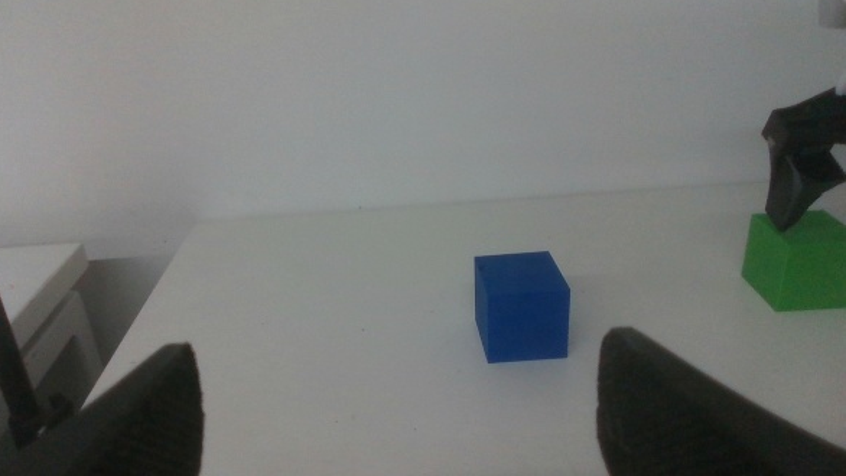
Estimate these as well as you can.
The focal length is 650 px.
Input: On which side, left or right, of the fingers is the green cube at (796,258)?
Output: Right
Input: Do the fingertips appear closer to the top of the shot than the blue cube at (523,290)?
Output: No
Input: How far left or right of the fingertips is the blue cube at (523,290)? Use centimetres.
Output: Right by 8.2 cm
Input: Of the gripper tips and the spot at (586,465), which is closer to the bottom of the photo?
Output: The spot at (586,465)
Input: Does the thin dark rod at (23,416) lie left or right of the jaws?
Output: Left
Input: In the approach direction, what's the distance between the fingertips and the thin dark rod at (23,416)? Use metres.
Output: Roughly 0.285 m
